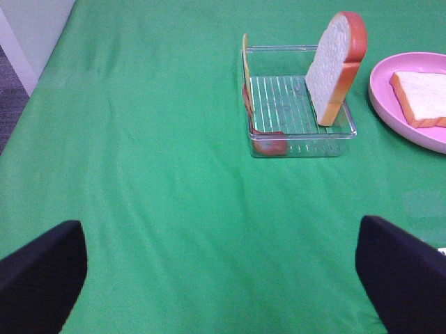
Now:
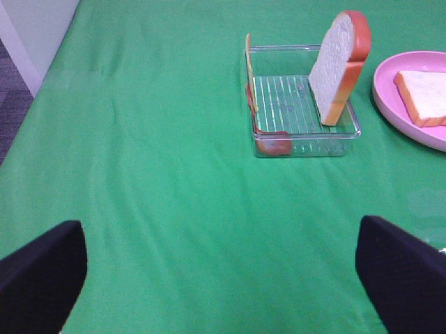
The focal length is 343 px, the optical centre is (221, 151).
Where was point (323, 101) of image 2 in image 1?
[320, 101]
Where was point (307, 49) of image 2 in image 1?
[304, 49]
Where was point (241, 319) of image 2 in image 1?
[237, 319]
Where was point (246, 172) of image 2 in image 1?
[242, 172]
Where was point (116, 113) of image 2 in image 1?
[112, 113]
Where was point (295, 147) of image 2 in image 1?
[291, 148]
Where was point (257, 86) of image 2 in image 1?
[254, 86]
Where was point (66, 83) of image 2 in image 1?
[62, 82]
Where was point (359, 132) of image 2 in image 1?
[355, 132]
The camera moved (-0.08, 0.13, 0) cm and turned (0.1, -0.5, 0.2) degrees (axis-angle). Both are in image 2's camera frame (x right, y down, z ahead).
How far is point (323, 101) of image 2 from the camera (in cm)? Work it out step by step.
Same point in image 1: (320, 101)
Lens distortion: small
With the camera's turn undone = (320, 101) rotated by (-0.1, 0.5, -0.2) degrees = (323, 101)
Disparity in x = 323 − 323 = 0 px, too small to triangulate
Depth ≈ 48.6 cm
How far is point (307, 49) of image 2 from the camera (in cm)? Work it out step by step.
Same point in image 1: (304, 49)
Lens distortion: small
With the camera's turn undone = (304, 49) rotated by (-0.1, 0.5, -0.2) degrees = (307, 49)
Disparity in x = 307 − 307 = 0 px, too small to triangulate
Depth ≈ 53.9 cm
